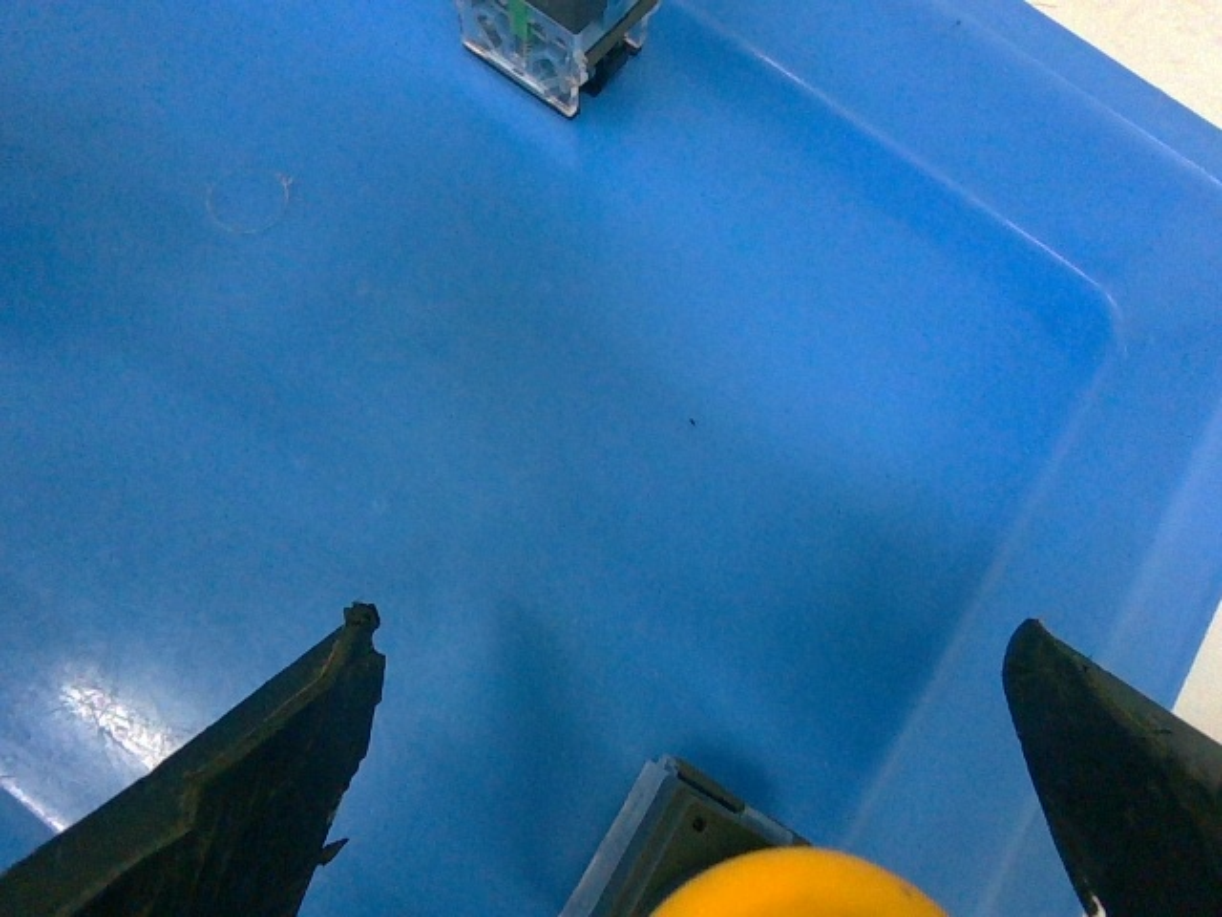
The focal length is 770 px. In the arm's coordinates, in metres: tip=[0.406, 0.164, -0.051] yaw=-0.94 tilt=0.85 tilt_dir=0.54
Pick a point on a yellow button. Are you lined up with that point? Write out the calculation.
Yellow button: pixel (787, 879)
Going straight down, the gripper lands at: (647, 679)
Error right in the picture ≈ 0.006 m
Error up in the picture ≈ -0.024 m
Picture right, in the arm's axes = (cos(yaw), sin(yaw)) = (cos(-0.94), sin(-0.94)) = (0.590, -0.808)
Picture up, in the arm's axes = (-sin(yaw), cos(yaw)) = (0.808, 0.590)
Move = error right × picture right + error up × picture up = 0.006 × (0.590, -0.808) + (-0.024) × (0.808, 0.590) = (-0.016, -0.019) m
New position = tip + move = (0.406, 0.164) + (-0.016, -0.019) = (0.390, 0.145) m
Length of the move = √((-0.016)² + (-0.019)²) = 0.025 m
Lined up (within 0.02 m)? 0.025 ≥ 0.02, so no
